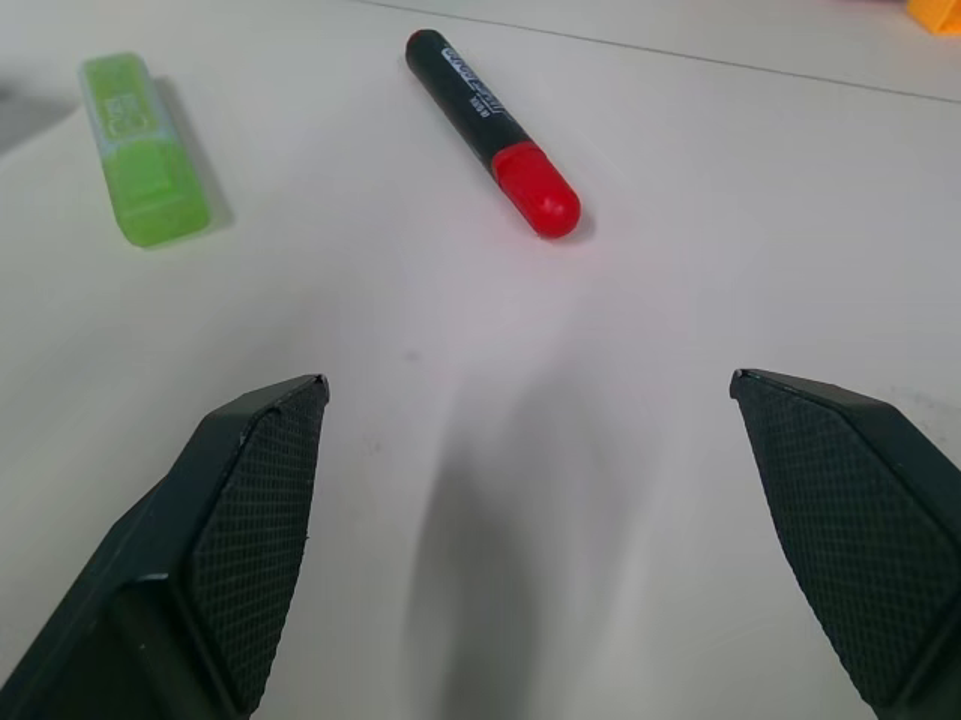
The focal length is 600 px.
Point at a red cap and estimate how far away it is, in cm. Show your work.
Pixel: (526, 173)
Edges: (516, 206), (559, 173)
Size in the image = sqrt((559 - 516)**2 + (206 - 173)**2) = 54 px
Real size ~ 1.6 cm
Distance = focal length * real size / size in the image = 600 * 1.6 / 54 = 17.8 cm
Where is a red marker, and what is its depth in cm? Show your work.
Pixel: (499, 141)
Edges: (472, 148), (512, 117)
Size in the image = sqrt((512 - 472)**2 + (148 - 117)**2) = 51 px
Real size ~ 1.7 cm
Distance = focal length * real size / size in the image = 600 * 1.7 / 51 = 20.0 cm
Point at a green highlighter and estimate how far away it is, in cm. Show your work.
Pixel: (155, 188)
Edges: (101, 159), (177, 134)
Size in the image = sqrt((177 - 101)**2 + (159 - 134)**2) = 80 px
Real size ~ 2.5 cm
Distance = focal length * real size / size in the image = 600 * 2.5 / 80 = 18.8 cm
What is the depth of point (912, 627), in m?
0.061
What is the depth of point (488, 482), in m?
0.133
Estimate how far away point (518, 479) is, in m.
0.134
